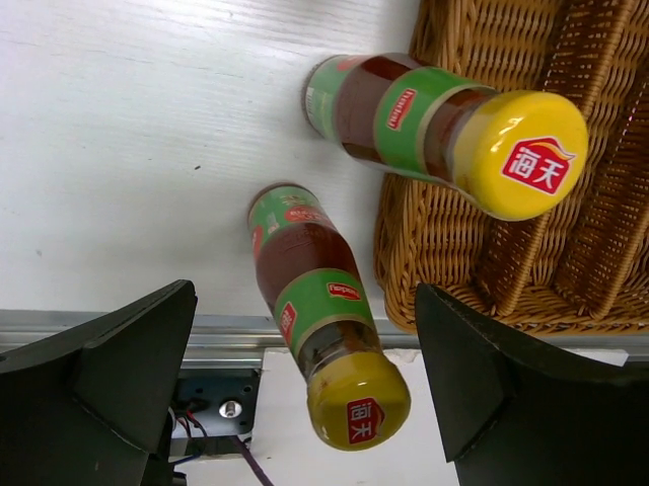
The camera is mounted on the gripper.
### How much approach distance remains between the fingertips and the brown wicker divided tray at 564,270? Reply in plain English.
That'd be 12.6 centimeters.

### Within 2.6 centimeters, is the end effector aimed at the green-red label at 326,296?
yes

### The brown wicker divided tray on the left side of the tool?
no

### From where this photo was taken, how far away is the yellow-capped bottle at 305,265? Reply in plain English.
17.6 centimeters or so.

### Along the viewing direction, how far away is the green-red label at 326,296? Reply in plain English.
I'd say 15.7 centimeters.

